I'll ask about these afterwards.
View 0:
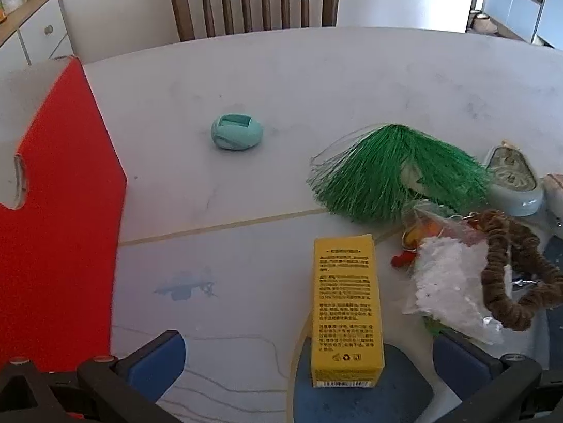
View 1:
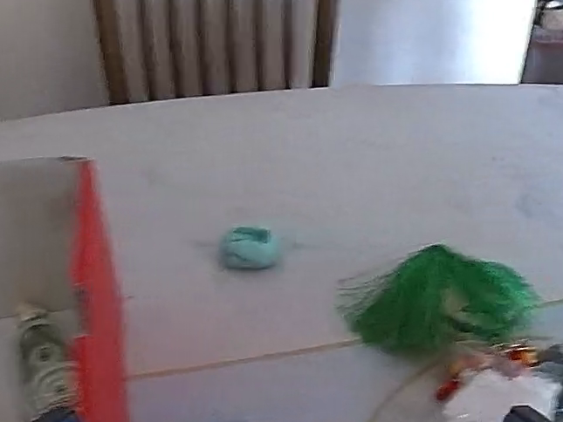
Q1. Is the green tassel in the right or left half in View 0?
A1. right

